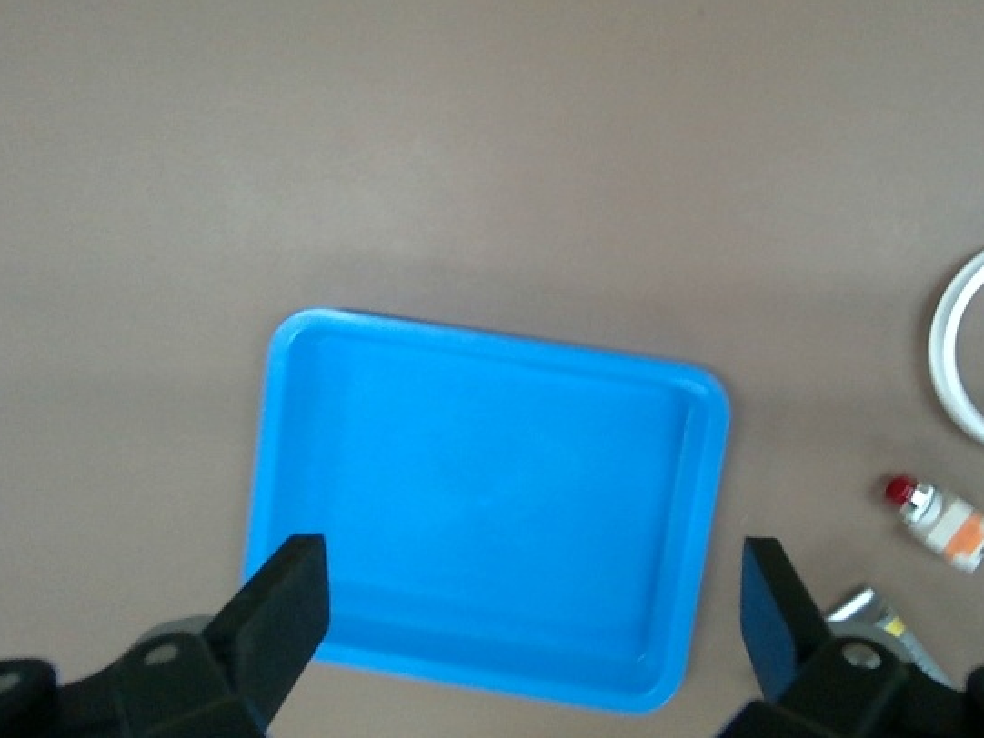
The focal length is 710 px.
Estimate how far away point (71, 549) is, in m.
0.545
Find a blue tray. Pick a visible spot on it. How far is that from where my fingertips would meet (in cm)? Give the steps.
Where the fingertips would meet: pixel (534, 576), depth ≈ 16.4 cm
Blue tray: pixel (506, 491), depth ≈ 53.4 cm
Forward = object depth - fingertip depth = 53.4 - 16.4 = 37.0 cm
Right of the fingertips ≈ -4.4 cm
Down from the fingertips ≈ 7.6 cm
Total distance = √(forward² + right² + down²) = √(37.0² + (-4.4)² + 7.6²) = 38.0 cm
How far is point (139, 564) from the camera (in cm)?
54.5
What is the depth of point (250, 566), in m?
0.526
